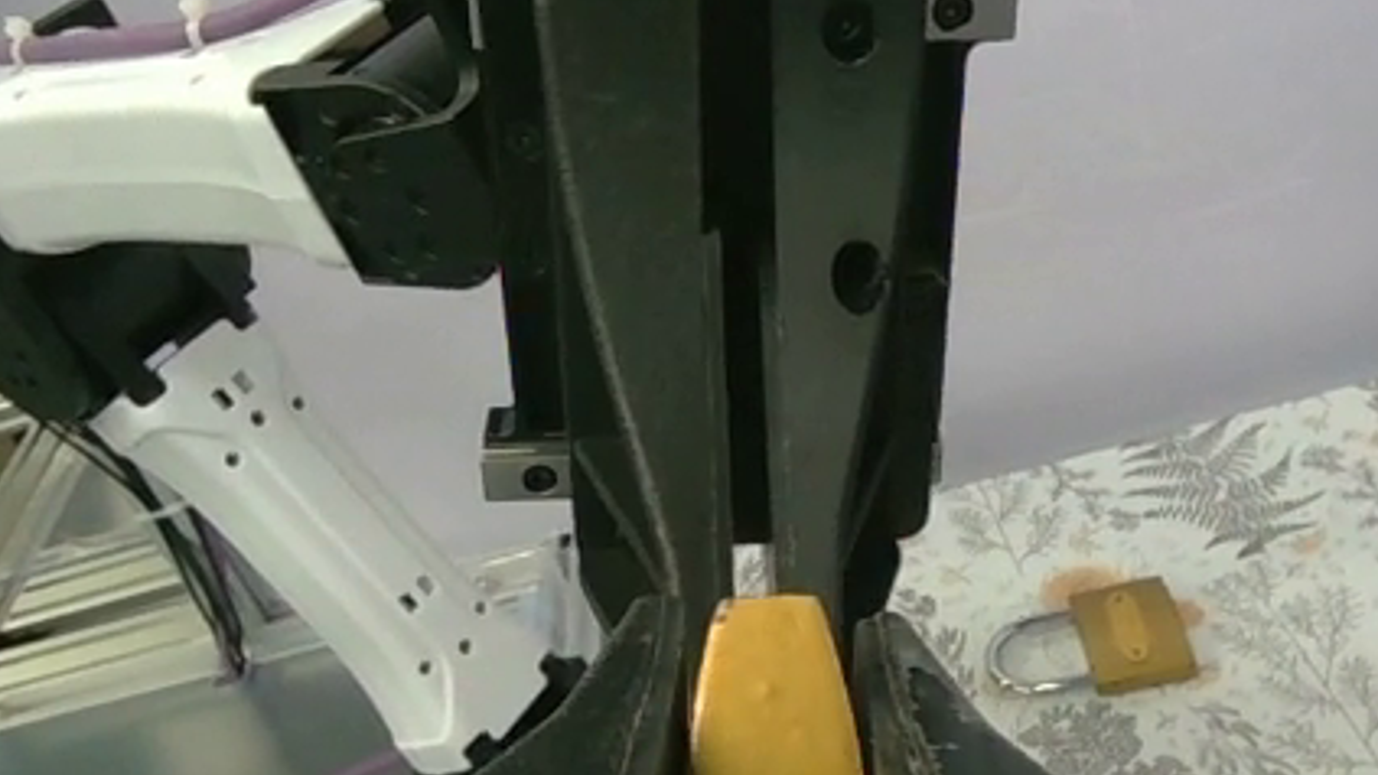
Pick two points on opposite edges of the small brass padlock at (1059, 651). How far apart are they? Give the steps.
Real span ≈ 10.3 cm
Endpoints: (987, 667), (1185, 625)
Apparent span = √((1185 - 987)² + (667 - 625)²) = 202 px
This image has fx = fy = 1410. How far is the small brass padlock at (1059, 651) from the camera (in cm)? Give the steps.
Distance from the camera = focal length · real span / apparent span = 1410 · 10.3 / 202 = 71.9 cm
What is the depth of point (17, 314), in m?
0.467
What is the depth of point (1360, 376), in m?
0.912
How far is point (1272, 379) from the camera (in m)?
0.905
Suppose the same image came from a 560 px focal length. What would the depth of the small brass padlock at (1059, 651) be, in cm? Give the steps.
Distance from the camera = focal length · real span / apparent span = 560 · 10.3 / 202 = 28.6 cm
